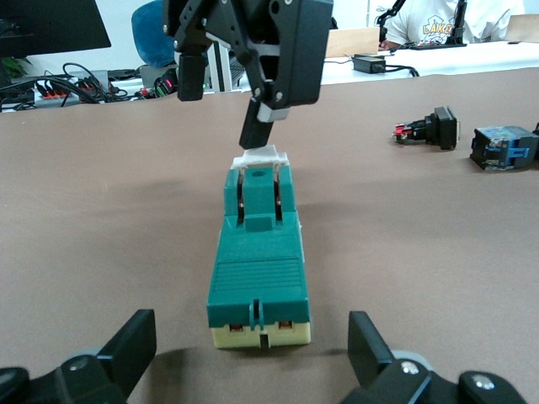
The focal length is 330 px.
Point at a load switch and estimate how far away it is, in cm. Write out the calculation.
Pixel: (259, 253)
Opposite edges: (217, 252), (302, 246)
Apparent span = √((302 − 217)² + (252 − 246)²) = 85 px
True span ≈ 4.3 cm
Distance = focal length × true span / apparent span = 330 × 4.3 / 85 = 16.7 cm
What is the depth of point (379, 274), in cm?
18.6
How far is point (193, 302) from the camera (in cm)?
17.7
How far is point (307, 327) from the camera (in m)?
0.142
